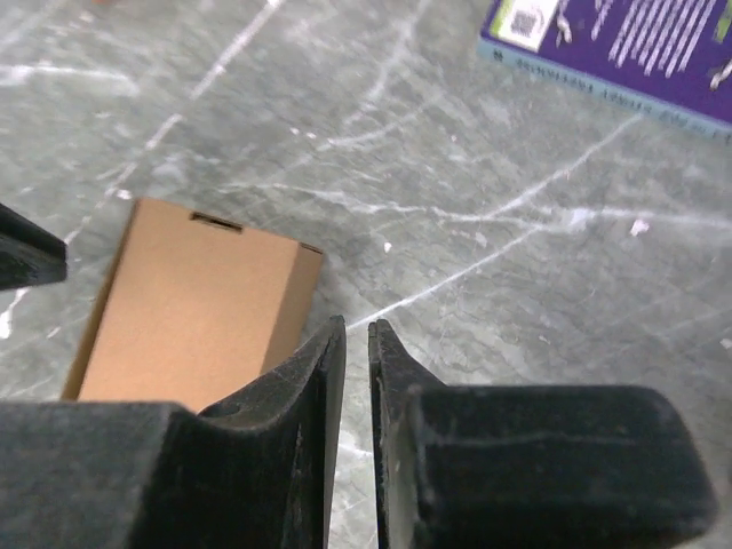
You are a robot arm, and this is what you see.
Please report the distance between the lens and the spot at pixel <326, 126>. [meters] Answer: 0.28 m
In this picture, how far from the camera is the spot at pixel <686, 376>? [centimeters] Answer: 24 cm
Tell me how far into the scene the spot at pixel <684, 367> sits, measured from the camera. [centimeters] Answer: 24 cm
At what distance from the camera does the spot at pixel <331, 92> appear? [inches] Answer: 11 in
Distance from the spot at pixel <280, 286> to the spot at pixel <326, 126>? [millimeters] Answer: 114 mm
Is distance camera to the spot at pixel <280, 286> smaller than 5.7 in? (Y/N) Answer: N
